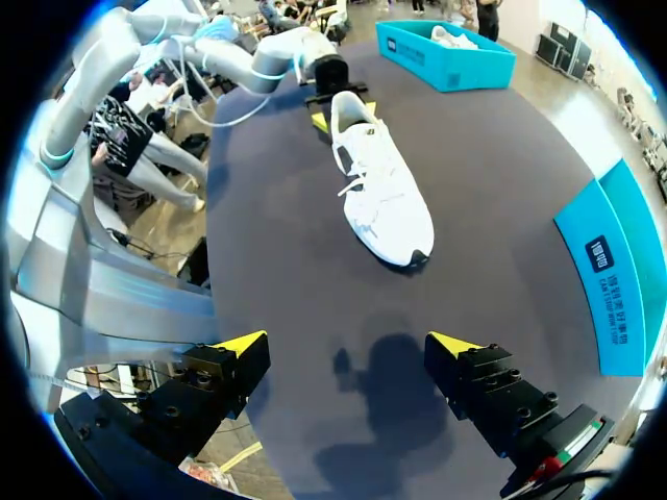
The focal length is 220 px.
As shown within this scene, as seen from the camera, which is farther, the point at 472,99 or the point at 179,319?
the point at 179,319

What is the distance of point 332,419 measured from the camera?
0.829 feet

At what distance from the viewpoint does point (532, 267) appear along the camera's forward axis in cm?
26.3

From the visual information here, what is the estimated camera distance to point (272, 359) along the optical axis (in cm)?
29.4

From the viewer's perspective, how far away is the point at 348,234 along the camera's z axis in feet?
1.099

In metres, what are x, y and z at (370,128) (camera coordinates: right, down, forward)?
(0.032, -0.185, 0.278)

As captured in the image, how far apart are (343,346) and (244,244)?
24.7 centimetres

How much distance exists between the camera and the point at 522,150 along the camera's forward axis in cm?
32.7

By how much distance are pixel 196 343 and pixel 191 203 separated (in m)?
1.361

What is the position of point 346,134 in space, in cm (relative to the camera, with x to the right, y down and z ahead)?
(-0.3, -17.4, 28.0)

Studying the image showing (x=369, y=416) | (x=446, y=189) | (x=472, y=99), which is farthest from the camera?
(x=472, y=99)

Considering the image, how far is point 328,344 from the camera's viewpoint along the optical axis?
290 mm

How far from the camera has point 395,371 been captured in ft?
0.862

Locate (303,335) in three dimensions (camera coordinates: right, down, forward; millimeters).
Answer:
(-65, 116, 299)

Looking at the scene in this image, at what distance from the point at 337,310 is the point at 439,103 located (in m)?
0.514

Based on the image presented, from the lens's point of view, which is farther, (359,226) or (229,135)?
(229,135)

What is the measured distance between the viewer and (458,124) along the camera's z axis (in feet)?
1.221

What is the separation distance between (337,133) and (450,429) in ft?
1.566

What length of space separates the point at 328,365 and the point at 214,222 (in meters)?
0.363

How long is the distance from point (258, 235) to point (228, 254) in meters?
0.073

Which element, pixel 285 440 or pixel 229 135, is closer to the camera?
pixel 285 440

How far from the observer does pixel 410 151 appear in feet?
1.201

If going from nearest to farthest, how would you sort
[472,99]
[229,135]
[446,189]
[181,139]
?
[446,189] → [472,99] → [229,135] → [181,139]
